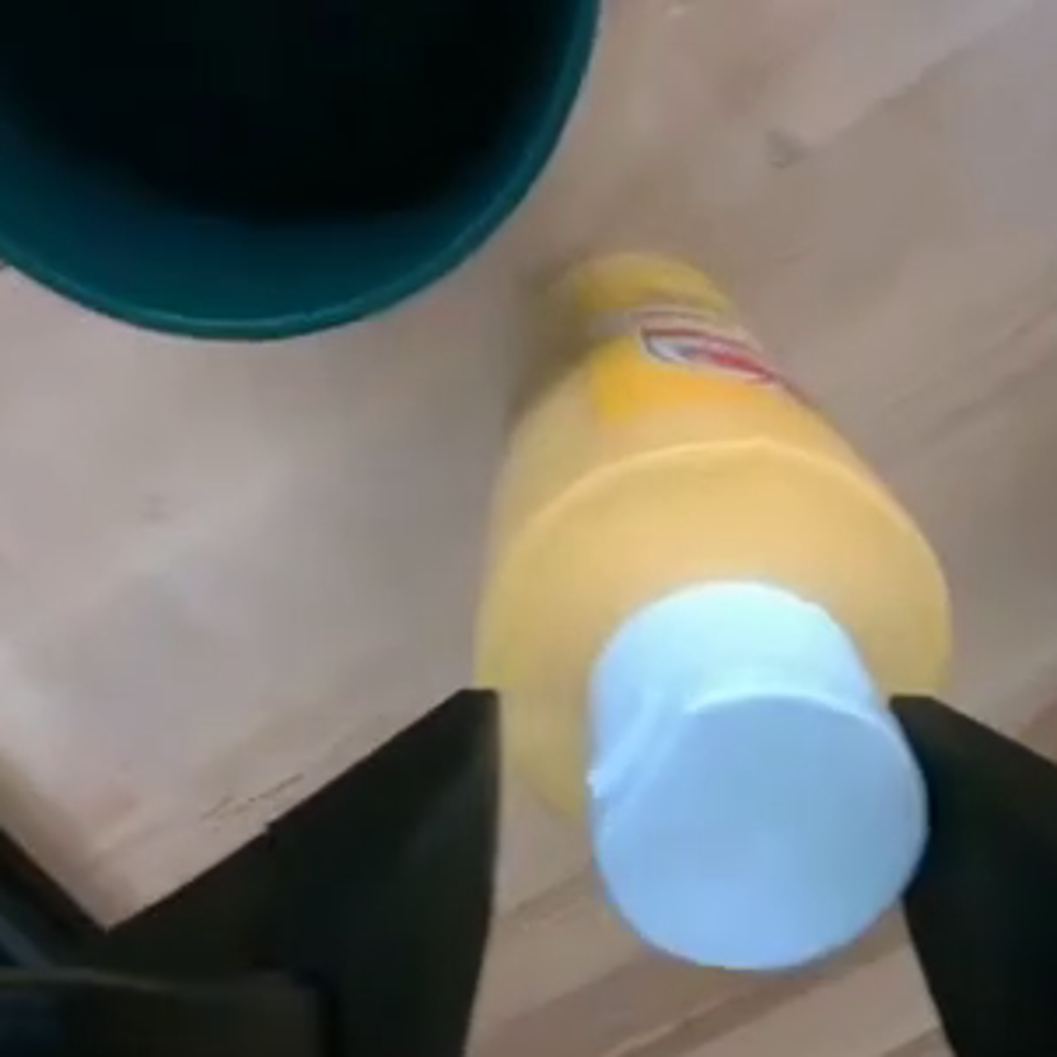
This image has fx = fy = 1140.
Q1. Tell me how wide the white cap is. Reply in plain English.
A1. The width across the white cap works out to 0.026 m.

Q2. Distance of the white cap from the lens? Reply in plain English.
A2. Measured from the camera, the white cap is 0.087 m away.

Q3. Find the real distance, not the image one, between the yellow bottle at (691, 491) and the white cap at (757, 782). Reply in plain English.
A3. The actual distance between the yellow bottle and the white cap is close to 0.032 m.

